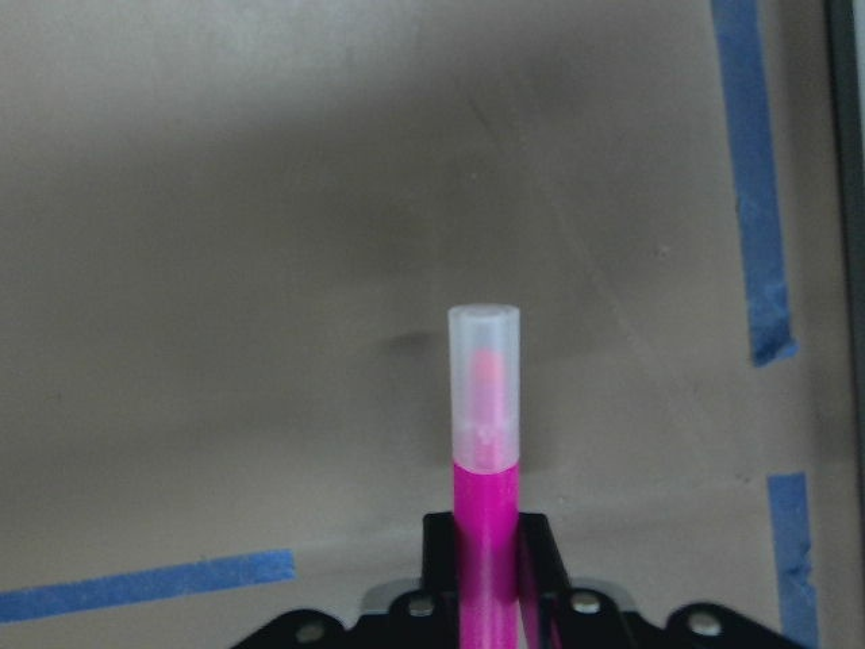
Operator: how about the pen at column 484, row 330, up or down from the gripper axis in the gripper cam?
Robot: up
